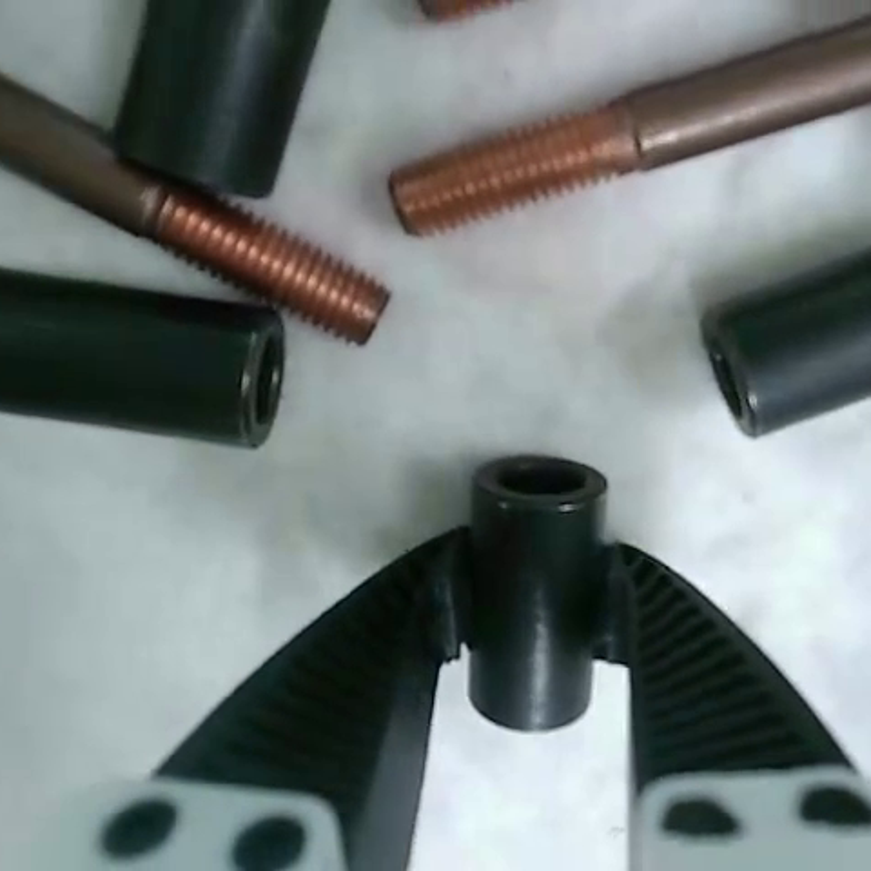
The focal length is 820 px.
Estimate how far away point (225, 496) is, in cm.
13.9
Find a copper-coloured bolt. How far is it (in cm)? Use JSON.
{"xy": [724, 109], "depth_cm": 11.1}
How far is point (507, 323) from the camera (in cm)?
13.0
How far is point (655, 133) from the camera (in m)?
0.11
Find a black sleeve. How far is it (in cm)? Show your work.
Pixel: (534, 626)
Opposite edges: (533, 730), (541, 456)
Size in pixels = sqrt((541 - 533)**2 + (730 - 456)**2) = 274 px
True size ~ 4.4 cm
Depth = focal length * true size / size in pixels = 820 * 4.4 / 274 = 13.2 cm
